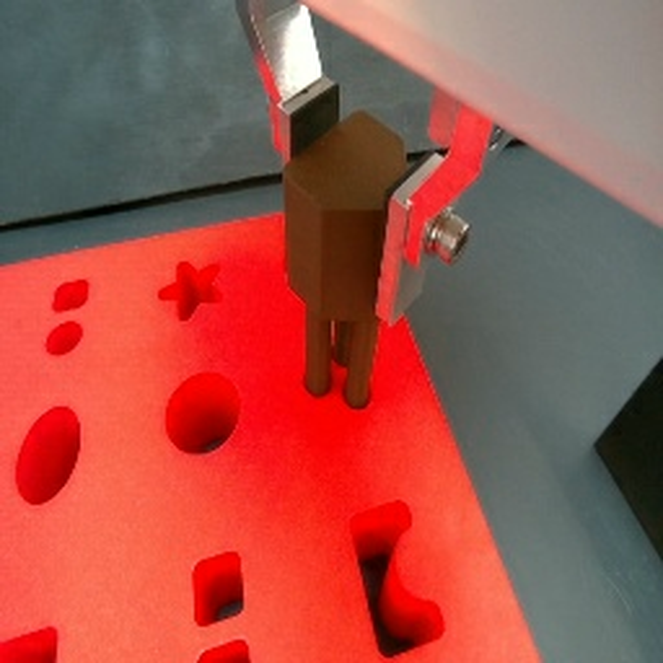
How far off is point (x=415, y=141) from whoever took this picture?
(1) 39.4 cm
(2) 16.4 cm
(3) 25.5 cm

1

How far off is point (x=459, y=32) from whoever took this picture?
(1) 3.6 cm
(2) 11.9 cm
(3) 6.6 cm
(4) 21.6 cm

3

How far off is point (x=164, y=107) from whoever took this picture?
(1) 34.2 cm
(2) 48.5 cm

1

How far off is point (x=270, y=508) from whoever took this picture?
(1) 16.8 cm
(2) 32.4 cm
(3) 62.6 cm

1

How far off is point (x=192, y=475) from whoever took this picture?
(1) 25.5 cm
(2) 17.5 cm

2

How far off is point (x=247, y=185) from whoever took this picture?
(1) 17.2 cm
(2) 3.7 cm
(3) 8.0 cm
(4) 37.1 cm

4

